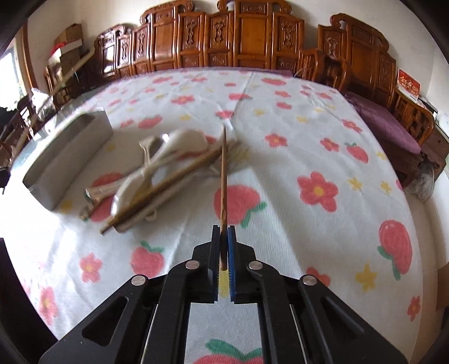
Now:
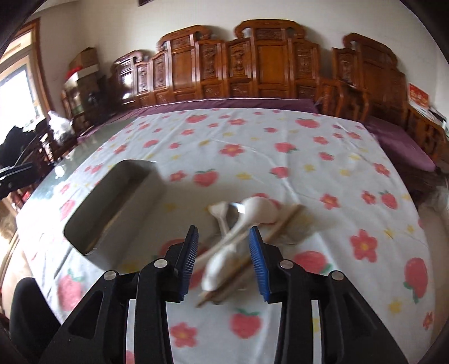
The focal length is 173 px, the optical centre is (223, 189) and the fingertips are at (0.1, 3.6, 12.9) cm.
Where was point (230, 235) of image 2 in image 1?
[149, 163]
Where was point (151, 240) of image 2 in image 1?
[88, 177]
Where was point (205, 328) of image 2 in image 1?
[109, 261]
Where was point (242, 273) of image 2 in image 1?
[153, 200]
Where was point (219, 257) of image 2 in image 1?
[128, 180]
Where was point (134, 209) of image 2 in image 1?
[77, 148]
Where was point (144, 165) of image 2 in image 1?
[95, 114]
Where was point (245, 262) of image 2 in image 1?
[158, 189]
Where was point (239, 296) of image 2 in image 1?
[145, 226]
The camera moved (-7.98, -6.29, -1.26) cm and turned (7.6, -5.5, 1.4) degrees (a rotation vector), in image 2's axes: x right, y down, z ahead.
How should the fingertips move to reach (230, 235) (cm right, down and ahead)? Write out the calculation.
In image 1: (149, 163)
Lens distortion: too large to triangulate
Estimated depth ≈ 21.6 cm
Right of the camera ≈ 0.9 cm
Down from the camera ≈ 6.0 cm
Offset = (right, down, depth) − fingertips = (0.9, 6.0, 21.6) − (0.1, 3.6, 12.9) = (0.8, 2.4, 8.7) cm
Between the fingers? no
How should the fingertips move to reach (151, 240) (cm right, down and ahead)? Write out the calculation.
In image 1: (88, 177)
Lens distortion: too large to triangulate
Estimated depth ≈ 24.1 cm
Right of the camera ≈ -11.1 cm
Down from the camera ≈ 7.9 cm
Offset = (right, down, depth) − fingertips = (-11.1, 7.9, 24.1) − (0.1, 3.6, 12.9) = (-11.2, 4.3, 11.2) cm
Between the fingers? no
